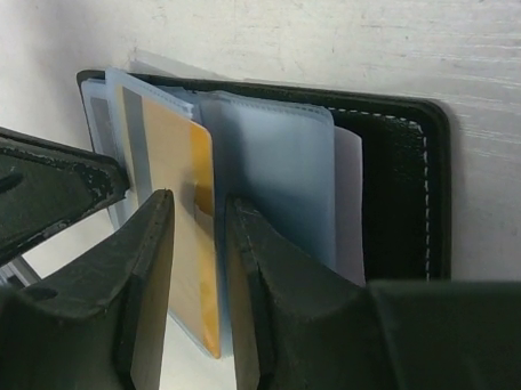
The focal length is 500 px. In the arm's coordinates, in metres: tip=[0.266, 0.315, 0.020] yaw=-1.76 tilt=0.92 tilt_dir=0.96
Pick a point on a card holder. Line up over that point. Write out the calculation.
Card holder: at (399, 124)
Where the gripper would land: (198, 201)
Gap right in the picture: about 0.051 m
Gap up in the picture: about 0.045 m
Picture right, in the arm's axes = (cos(yaw), sin(yaw)) = (cos(-1.76), sin(-1.76)) = (-0.188, -0.982)
Picture up, in the arm's axes = (-sin(yaw), cos(yaw)) = (0.982, -0.188)
Move = gap right * picture right + gap up * picture up = 0.051 * (-0.188, -0.982) + 0.045 * (0.982, -0.188) = (0.035, -0.059) m
Target = tip + move = (0.266, 0.315) + (0.035, -0.059) = (0.301, 0.256) m
Distance to move = sqrt(0.035^2 + (-0.059)^2) = 0.069 m
Already lined up (within 0.02 m)? 0.069 >= 0.02, so no
